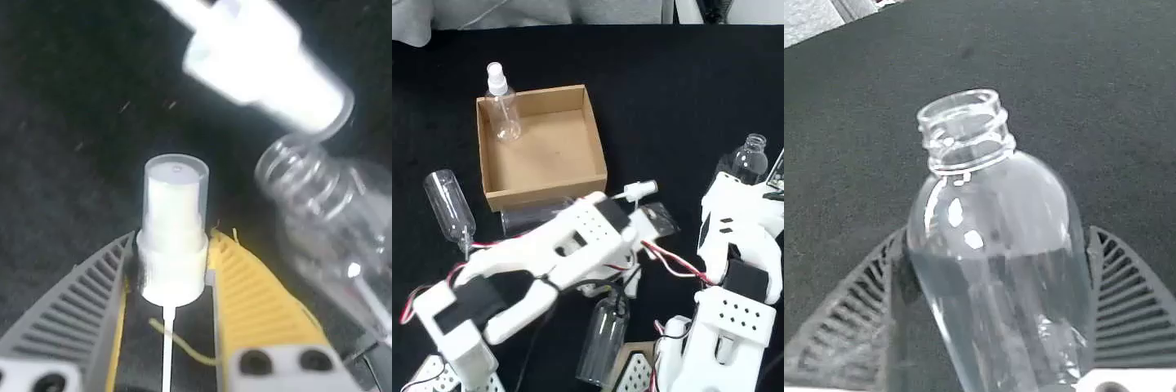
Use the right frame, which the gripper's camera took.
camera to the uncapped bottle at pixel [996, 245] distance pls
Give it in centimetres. 11.0 centimetres
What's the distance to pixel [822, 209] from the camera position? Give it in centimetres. 30.7 centimetres
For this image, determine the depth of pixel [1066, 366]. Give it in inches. 4.7 inches
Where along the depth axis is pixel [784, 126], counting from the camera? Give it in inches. 14.1 inches
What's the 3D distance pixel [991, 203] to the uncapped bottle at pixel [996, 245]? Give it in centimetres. 1.0 centimetres
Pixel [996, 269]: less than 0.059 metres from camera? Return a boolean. false
